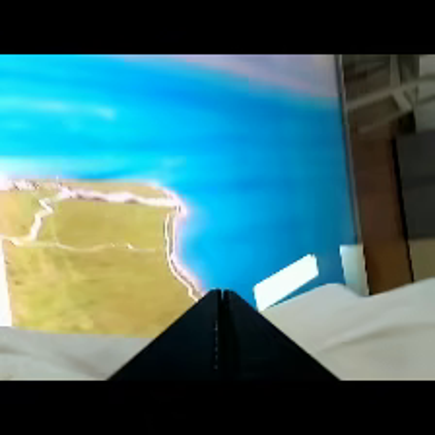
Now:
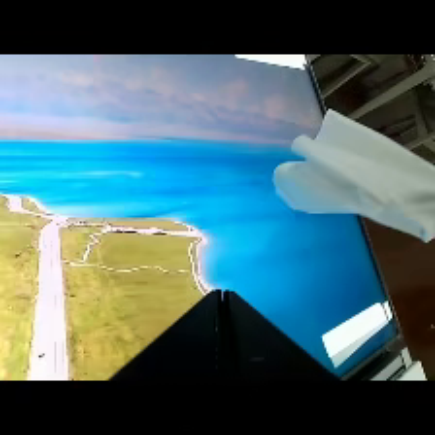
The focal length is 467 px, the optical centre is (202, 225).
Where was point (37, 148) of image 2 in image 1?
out of view
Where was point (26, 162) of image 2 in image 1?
out of view
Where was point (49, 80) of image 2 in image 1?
out of view
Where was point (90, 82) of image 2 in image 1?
out of view
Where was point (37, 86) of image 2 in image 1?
out of view
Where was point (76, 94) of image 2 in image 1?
out of view
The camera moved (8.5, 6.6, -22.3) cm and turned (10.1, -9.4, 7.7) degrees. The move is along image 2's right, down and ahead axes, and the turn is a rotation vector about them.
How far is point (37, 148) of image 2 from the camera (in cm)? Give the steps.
Match in image 1: out of view, so can't triangulate
Depth ≈ 59.9 cm
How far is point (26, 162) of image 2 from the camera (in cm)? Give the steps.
Match in image 1: out of view, so can't triangulate
Depth ≈ 58.0 cm
